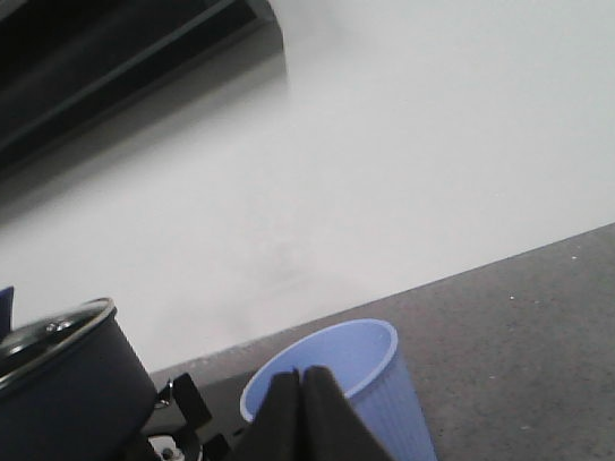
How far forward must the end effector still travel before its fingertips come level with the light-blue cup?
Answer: Around 15.6cm
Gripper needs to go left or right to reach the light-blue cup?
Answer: Right
